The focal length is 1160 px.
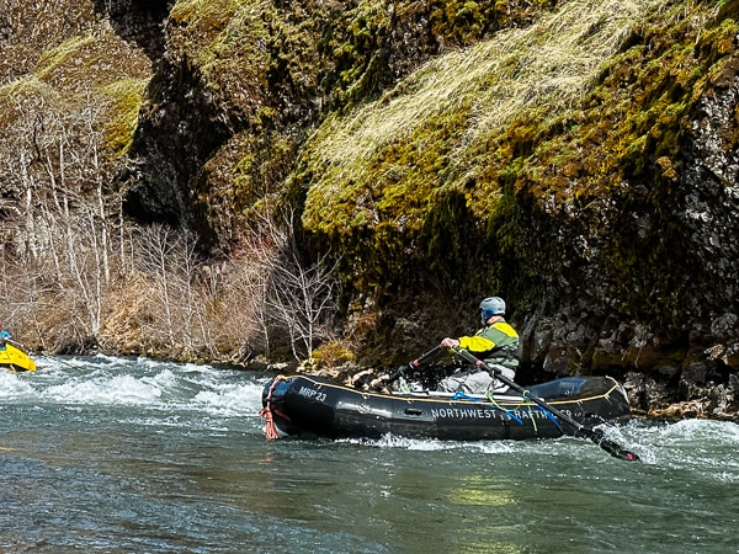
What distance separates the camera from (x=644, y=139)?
1672 centimetres

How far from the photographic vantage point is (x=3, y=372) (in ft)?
75.9

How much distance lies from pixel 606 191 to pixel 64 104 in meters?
32.0

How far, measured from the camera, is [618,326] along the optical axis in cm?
1730

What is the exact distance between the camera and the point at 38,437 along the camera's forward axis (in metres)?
12.9

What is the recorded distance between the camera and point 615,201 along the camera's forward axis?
1695cm

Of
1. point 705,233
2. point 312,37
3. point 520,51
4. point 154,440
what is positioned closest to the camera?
point 154,440

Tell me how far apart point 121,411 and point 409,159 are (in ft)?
33.0

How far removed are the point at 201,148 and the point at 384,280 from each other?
44.7 ft

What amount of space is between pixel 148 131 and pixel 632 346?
2453 centimetres

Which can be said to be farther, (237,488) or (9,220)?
(9,220)

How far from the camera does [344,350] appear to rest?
77.8 feet

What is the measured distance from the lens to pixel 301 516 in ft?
27.5

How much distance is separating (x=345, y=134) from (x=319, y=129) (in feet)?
7.62

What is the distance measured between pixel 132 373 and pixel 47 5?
38.6 m

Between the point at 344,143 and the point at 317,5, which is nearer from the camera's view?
the point at 344,143

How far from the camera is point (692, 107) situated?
51.8ft

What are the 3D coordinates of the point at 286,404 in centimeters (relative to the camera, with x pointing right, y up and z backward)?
(-94, -143, -1300)

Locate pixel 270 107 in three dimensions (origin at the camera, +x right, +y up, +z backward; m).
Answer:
(-2.86, 4.87, -33.14)

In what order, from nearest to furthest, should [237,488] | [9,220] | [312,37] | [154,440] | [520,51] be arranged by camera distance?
[237,488] < [154,440] < [520,51] < [312,37] < [9,220]

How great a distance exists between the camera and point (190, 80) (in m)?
35.6

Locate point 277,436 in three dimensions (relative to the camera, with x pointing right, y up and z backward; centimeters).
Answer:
(-105, -181, -1310)

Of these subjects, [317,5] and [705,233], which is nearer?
[705,233]
